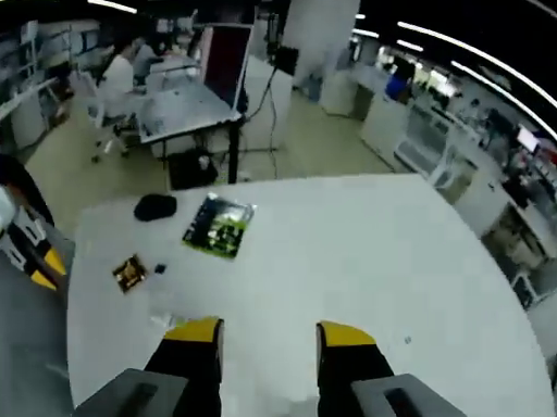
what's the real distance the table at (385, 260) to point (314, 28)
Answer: Around 160.4 inches
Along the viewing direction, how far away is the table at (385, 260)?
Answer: Around 19.0 inches
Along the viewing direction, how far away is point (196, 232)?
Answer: Around 17.4 inches
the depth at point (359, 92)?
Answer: Around 118.1 inches
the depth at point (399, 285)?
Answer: Around 17.1 inches
